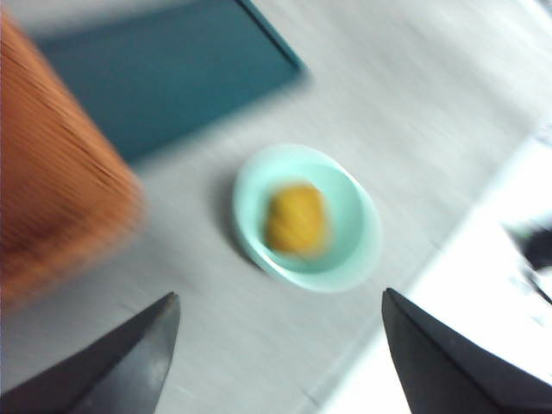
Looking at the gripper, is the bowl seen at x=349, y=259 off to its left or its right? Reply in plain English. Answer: Compared with the jaws, the bowl seen at x=349, y=259 is off to the right.
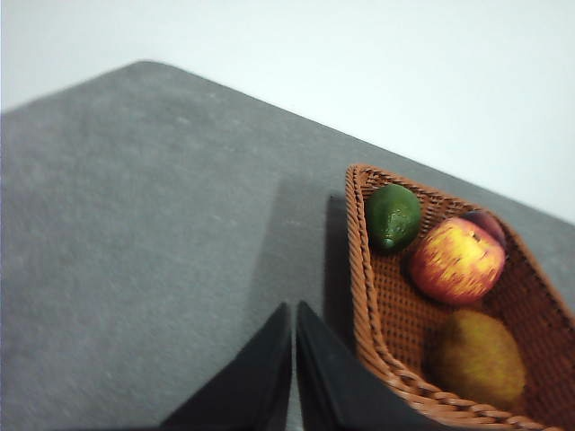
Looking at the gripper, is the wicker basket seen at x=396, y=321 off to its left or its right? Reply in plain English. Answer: Compared with the jaws, the wicker basket seen at x=396, y=321 is off to the right.
